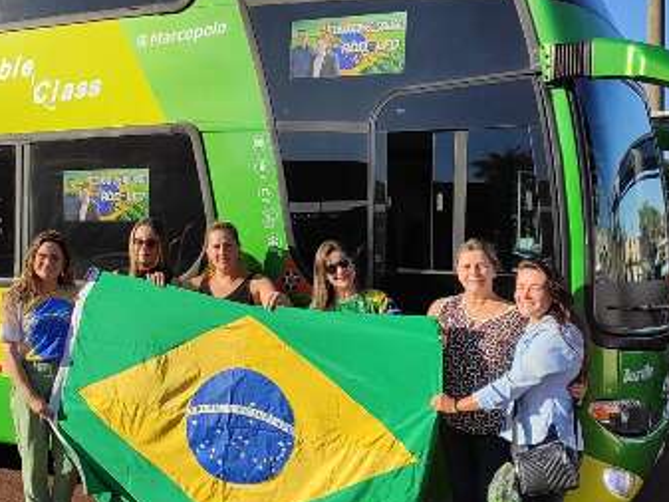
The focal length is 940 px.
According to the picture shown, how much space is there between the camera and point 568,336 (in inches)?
162

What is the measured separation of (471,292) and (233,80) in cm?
188

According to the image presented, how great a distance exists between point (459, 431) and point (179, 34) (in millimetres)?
2784

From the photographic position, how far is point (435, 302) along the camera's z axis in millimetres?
4782

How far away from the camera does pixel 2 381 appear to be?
590cm

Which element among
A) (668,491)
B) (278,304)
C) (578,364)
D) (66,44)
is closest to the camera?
(578,364)

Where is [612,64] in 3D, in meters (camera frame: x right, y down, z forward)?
(1.32, -0.90, 4.77)

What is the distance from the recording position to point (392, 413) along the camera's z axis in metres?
4.56

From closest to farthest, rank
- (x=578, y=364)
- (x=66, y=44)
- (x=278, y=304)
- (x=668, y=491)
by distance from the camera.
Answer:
(x=578, y=364), (x=278, y=304), (x=66, y=44), (x=668, y=491)

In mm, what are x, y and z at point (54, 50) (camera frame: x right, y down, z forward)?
(-1770, -1276, 5838)

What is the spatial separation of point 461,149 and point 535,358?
134cm

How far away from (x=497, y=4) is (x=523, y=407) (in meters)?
2.08

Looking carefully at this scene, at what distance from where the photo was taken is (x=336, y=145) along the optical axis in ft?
16.9

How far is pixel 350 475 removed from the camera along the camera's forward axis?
4.64 meters

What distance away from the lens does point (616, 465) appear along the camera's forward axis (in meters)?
4.85

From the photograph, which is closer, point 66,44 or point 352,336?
point 352,336

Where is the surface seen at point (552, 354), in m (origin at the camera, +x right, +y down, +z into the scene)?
(0.89, 0.43, 4.03)

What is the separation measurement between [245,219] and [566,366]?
204 centimetres

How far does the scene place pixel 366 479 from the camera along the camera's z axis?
460 cm

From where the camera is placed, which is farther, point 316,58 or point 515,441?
point 316,58

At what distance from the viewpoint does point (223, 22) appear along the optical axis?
5440 mm

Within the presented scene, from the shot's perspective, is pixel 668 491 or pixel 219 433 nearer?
pixel 219 433

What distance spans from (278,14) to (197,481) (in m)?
2.60
